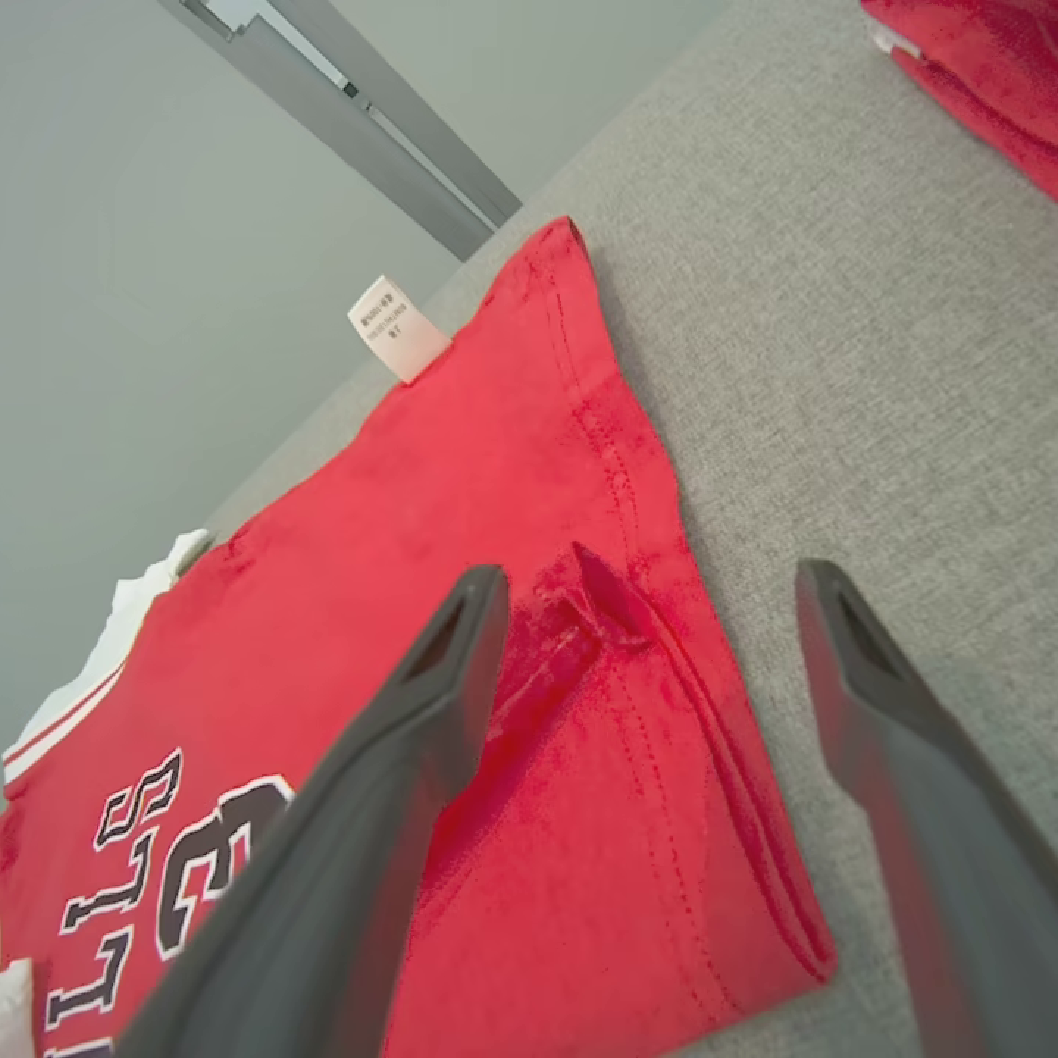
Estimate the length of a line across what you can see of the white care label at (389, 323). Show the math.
True size ≈ 3.1 cm
Endpoints: (363, 297), (429, 363)
Apparent size = √((429 − 363)² + (363 − 297)²) = 93 px
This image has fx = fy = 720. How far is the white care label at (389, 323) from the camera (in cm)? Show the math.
Distance = focal length × true size ÷ apparent size = 720 × 3.1 ÷ 93 = 24.0 cm
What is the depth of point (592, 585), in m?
0.15
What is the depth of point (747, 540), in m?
0.16
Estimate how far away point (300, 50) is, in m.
0.51
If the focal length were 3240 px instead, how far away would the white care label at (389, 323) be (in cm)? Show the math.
Distance = focal length × true size ÷ apparent size = 3240 × 3.1 ÷ 93 = 108.0 cm
